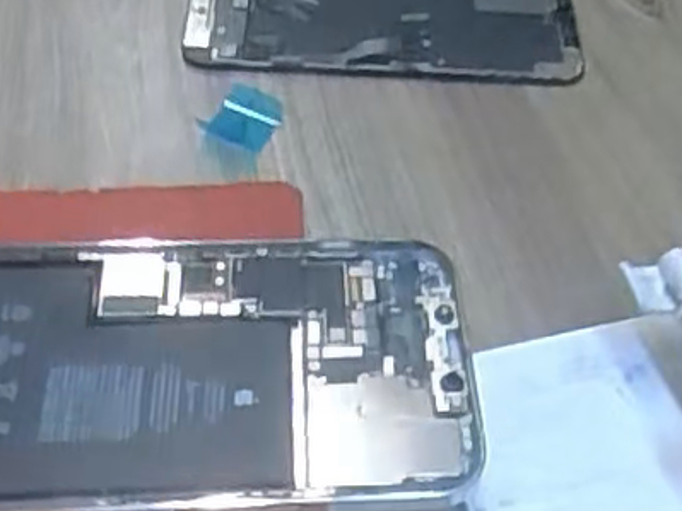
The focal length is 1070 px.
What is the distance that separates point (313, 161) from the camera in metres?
0.378

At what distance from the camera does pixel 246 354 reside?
278 mm

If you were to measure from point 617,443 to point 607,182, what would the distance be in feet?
0.345

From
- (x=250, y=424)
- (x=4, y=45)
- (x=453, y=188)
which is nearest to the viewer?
(x=250, y=424)

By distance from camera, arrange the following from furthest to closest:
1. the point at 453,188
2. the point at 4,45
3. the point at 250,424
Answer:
the point at 4,45 > the point at 453,188 > the point at 250,424

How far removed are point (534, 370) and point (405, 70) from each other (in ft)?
0.460

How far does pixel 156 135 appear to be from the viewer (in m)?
0.384

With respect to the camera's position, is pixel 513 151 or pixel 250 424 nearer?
pixel 250 424

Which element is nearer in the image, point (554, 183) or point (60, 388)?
point (60, 388)

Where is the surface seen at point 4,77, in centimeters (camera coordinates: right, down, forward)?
(-12.7, -6.8, 41.1)

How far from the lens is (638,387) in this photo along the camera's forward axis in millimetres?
316

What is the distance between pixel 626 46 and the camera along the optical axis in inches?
16.59

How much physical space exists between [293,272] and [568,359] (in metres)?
0.091

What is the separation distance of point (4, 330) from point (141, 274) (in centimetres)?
3.7

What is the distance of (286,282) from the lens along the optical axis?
29.3 cm

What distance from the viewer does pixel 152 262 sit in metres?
0.292

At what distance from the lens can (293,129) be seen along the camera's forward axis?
15.19 inches

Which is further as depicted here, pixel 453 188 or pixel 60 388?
pixel 453 188

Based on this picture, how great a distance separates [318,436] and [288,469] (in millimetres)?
11

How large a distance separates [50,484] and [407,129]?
187 mm

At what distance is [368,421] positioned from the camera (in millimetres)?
266

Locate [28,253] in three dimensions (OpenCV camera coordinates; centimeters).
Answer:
(-8.4, -0.1, 29.5)

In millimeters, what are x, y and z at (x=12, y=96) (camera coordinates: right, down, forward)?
(-123, -60, 407)
